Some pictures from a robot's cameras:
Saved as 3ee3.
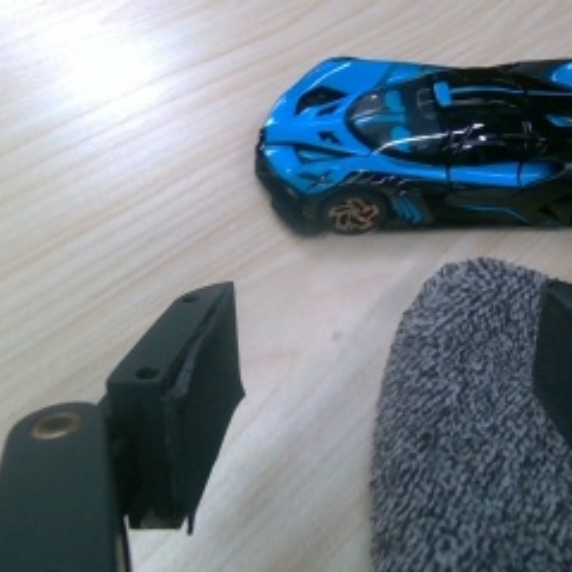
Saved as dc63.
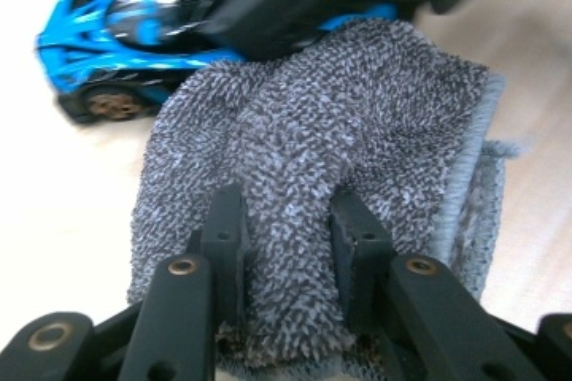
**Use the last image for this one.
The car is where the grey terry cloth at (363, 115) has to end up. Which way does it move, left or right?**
Left.

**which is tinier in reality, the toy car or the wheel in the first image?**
The wheel.

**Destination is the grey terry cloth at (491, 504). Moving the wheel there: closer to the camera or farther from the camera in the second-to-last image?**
Closer.

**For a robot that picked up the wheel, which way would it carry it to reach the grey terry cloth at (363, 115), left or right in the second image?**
Right.

